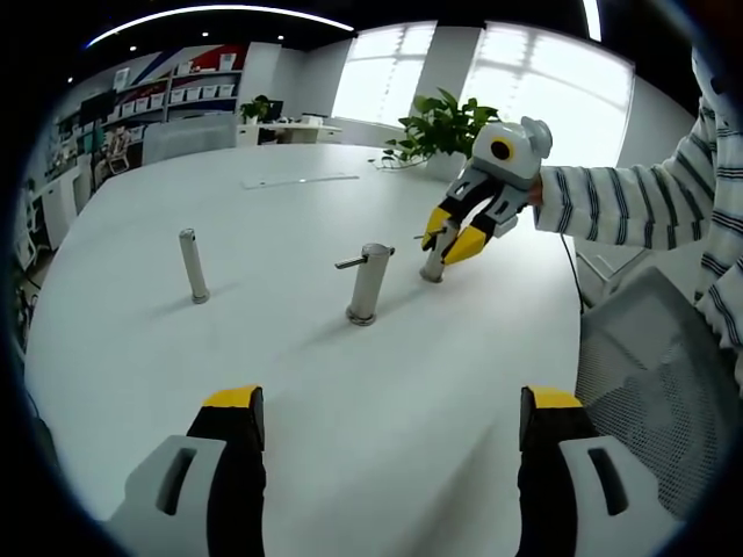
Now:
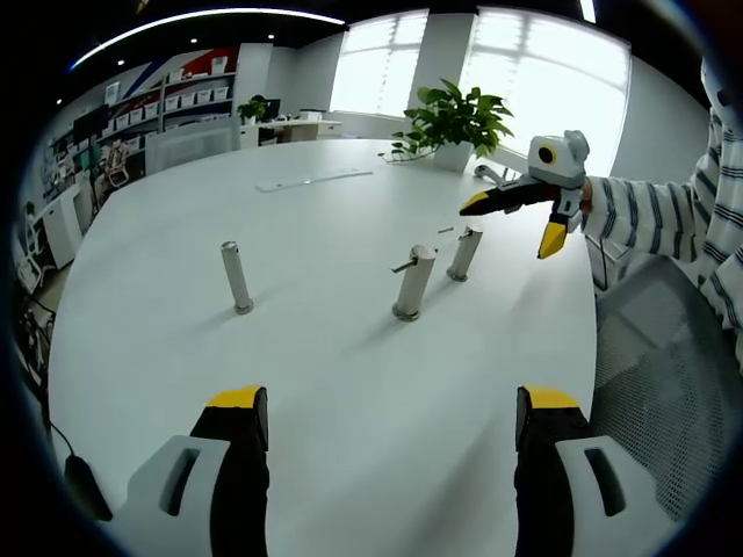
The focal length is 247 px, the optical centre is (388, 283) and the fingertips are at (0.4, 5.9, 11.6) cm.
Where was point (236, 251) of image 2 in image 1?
[193, 238]
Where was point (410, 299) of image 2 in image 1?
[363, 302]
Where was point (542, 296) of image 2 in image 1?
[523, 305]
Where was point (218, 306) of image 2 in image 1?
[176, 295]
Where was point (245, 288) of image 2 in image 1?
[202, 278]
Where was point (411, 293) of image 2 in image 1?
[364, 294]
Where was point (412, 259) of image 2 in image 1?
[362, 256]
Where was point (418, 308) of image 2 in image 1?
[373, 311]
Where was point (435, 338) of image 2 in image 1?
[393, 342]
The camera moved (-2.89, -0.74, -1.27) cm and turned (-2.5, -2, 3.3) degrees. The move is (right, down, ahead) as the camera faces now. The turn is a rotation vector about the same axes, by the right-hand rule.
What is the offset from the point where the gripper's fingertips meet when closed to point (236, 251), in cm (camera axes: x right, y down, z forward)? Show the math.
In image 1: (193, 238)
Lens distortion: too large to triangulate
Estimated depth ≈ 15.5 cm
Right of the camera ≈ -11.1 cm
Down from the camera ≈ -2.4 cm
From the fingertips = (right, down, depth) - fingertips = (-11.1, -2.4, 15.5) - (0.4, 5.9, 11.6) = (-11.5, -8.3, 3.9) cm
If I closed now, would that point be between the fingertips? no
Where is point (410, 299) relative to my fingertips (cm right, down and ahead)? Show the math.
In image 1: (363, 302)
Lens distortion: small
Without the rotation = (363, 302) rotated by (2.5, 2, -3.3) degrees = (373, 292)
Disparity in x = 373 - 410 = -37 px
Pixels from centre = 373 - 388 = -15 px
Depth = (focal length × move right - pixels from centre × move ahead) / disparity = (247 × (-2.89) - (-15) × (-1.27)) / (-37) = (-713.83 - 19.05) / (-37) = -732.88 / (-37) = 19.8 cm
Right of the camera = (x - centre x) × depth / focal length = (410 - 388) × 19.8 / 247 = 1.8 cm
Down from the camera = (y - centre y) × depth / focal length = (299 - 283) × 19.8 / 247 = 1.3 cm
From the fingertips = (right, down, depth) - fingertips = (1.8, 1.3, 19.8) - (0.4, 5.9, 11.6) = (1.4, -4.6, 8.2) cm
If I closed now, would that point be between the fingertips? no
